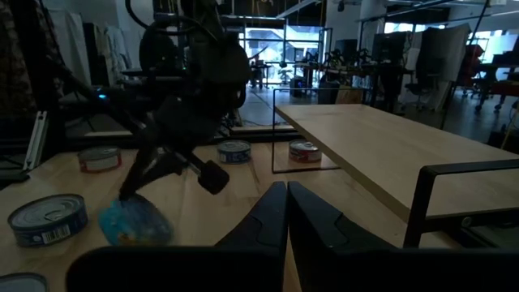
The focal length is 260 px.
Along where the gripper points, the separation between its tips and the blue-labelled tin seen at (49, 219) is 8 inches.
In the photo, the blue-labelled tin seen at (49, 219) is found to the left of the gripper.
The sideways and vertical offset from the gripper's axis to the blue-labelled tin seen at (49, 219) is 12 inches left and 6 inches down.
